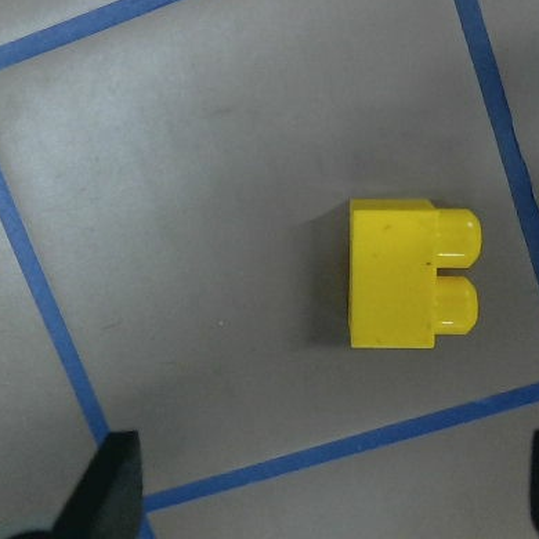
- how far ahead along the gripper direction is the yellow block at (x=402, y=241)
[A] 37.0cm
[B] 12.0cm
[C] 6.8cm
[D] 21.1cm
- B
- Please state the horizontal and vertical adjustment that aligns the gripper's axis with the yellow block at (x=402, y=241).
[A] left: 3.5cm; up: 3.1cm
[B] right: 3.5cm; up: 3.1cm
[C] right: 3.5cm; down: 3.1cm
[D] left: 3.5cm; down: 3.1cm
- B
